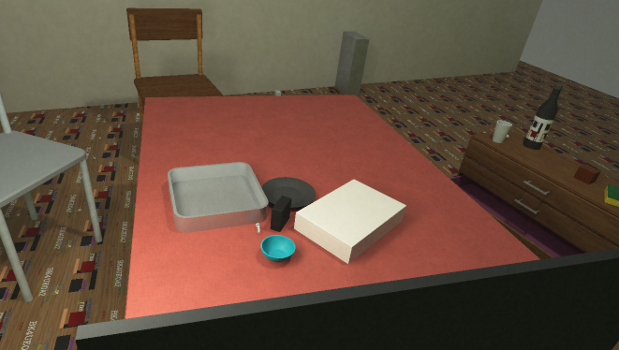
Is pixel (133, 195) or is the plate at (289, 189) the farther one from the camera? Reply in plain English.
Of the pair pixel (133, 195) and the plate at (289, 189), the one farther out is pixel (133, 195).
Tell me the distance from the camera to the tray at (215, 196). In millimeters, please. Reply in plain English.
The z-distance from the camera to the tray at (215, 196) is 1111 mm.
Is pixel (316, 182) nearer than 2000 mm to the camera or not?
Yes.
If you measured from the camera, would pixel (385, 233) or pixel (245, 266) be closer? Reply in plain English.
Of pixel (385, 233) and pixel (245, 266), the shallower in depth is pixel (245, 266).
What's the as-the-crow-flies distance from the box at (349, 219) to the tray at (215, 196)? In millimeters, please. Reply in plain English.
The 3D distance between the box at (349, 219) and the tray at (215, 196) comes to 382 mm.
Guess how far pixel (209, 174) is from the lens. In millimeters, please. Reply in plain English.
Along the camera's viewing axis, pixel (209, 174) is 1185 mm out.
